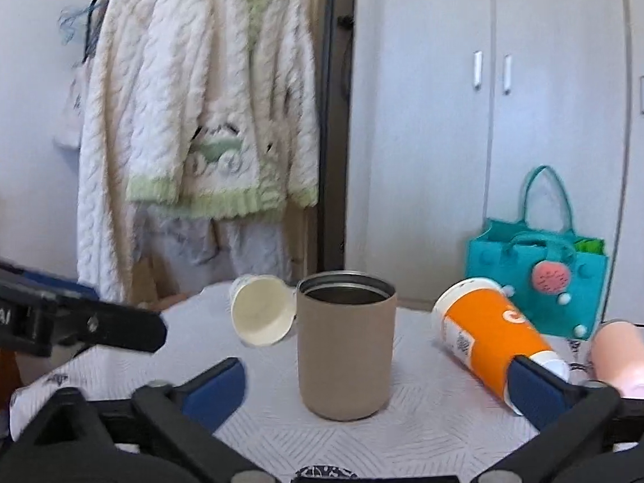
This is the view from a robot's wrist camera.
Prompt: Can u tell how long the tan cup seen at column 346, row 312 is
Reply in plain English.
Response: Roughly 11.7 centimeters at its longest.

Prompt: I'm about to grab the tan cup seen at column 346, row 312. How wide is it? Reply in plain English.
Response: 7.0 centimeters, roughly.

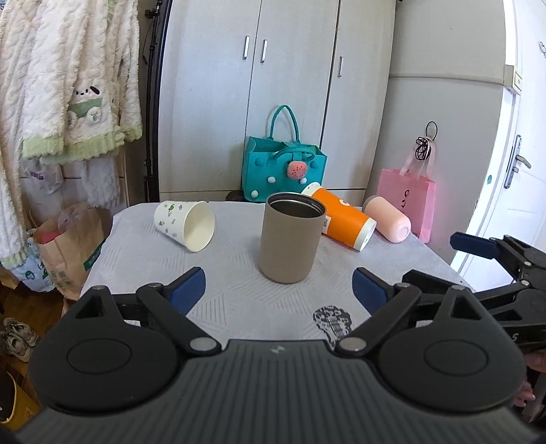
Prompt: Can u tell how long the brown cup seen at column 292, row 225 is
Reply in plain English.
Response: Roughly 11.6 centimeters at its longest.

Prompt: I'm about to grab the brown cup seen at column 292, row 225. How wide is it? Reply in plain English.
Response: 6.9 centimeters, roughly.

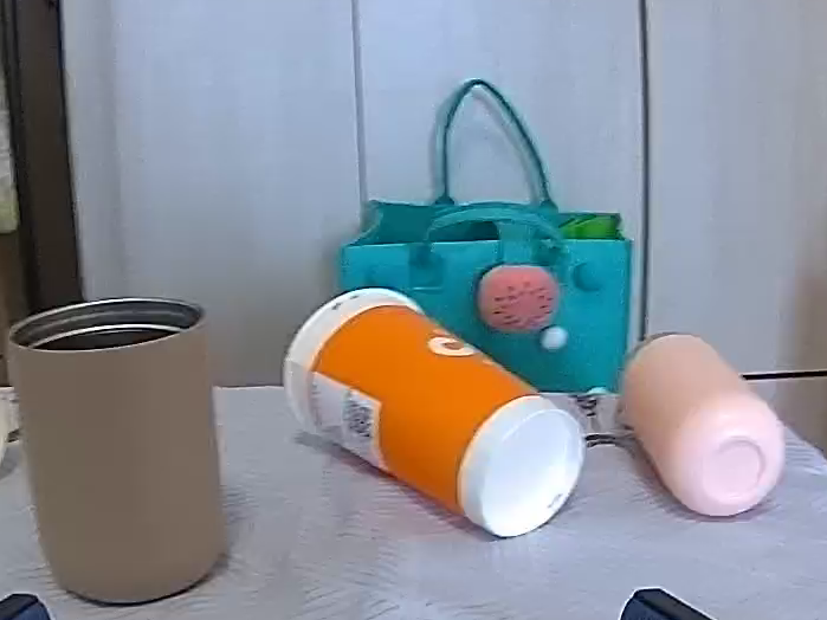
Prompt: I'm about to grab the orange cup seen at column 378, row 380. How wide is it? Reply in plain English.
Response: 6.7 centimeters, roughly.

